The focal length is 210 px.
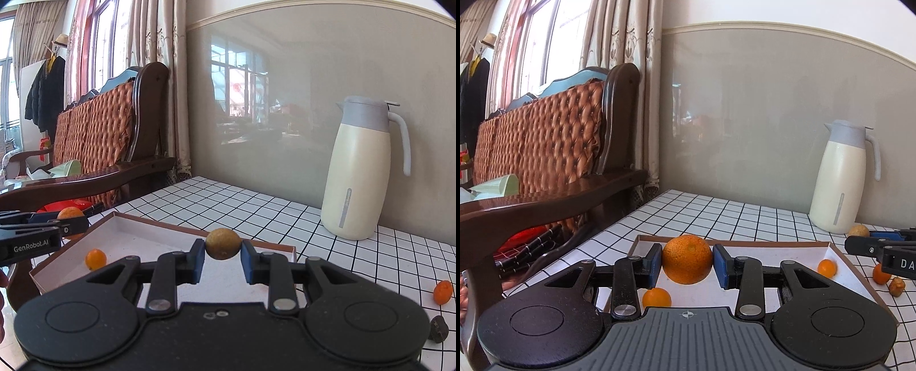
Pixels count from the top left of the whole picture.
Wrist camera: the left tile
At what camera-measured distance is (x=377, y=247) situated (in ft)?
1.080

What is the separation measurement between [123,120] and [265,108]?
45.7 cm

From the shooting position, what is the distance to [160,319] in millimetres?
50

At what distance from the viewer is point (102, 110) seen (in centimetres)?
74.3

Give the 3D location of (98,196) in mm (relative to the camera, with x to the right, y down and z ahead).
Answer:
(-486, 9, 739)

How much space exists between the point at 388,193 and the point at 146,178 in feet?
2.283

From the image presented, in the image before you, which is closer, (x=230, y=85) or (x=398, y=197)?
(x=398, y=197)

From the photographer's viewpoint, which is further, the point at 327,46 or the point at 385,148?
the point at 327,46

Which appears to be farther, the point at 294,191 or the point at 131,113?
the point at 131,113

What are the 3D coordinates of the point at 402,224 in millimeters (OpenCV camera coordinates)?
(444, 74, 385)

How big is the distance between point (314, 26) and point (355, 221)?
474 mm

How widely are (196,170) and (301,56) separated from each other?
1.706ft

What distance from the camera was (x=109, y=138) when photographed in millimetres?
688

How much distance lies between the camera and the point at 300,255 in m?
0.335

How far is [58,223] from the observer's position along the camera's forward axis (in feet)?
0.512

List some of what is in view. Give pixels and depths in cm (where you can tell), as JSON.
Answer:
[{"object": "checked table", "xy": [256, 205], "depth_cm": 51.2}, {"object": "dark fruit", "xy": [439, 328]}, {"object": "small yellow-brown fruit", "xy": [222, 243], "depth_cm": 13.3}, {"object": "cream jug", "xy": [360, 171], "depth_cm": 31.8}]

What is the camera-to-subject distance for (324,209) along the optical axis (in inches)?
16.09

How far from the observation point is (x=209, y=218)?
1.497 feet
